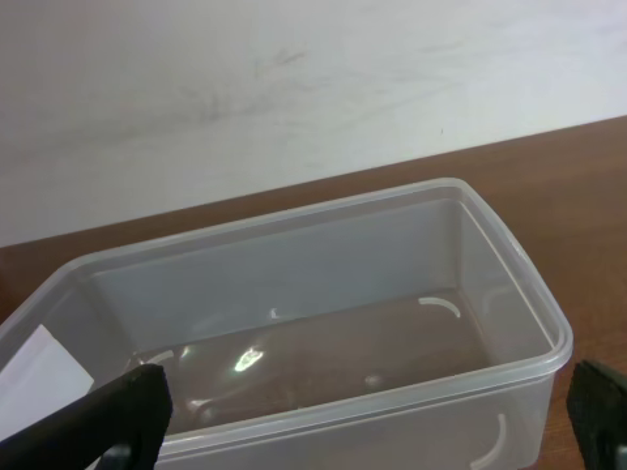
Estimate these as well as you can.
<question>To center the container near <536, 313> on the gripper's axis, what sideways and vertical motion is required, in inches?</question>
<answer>3.1 inches right, 2.0 inches down.</answer>
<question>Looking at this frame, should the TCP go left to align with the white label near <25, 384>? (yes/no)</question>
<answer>Yes.</answer>
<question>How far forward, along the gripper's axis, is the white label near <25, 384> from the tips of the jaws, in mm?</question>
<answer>127 millimetres.</answer>
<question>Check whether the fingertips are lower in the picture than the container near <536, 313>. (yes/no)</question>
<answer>Yes.</answer>
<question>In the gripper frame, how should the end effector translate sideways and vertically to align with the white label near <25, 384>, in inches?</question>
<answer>8.7 inches left, 5.1 inches down.</answer>
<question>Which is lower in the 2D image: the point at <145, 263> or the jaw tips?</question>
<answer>The jaw tips.</answer>
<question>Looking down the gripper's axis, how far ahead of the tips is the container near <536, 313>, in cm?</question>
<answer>9.5 centimetres.</answer>
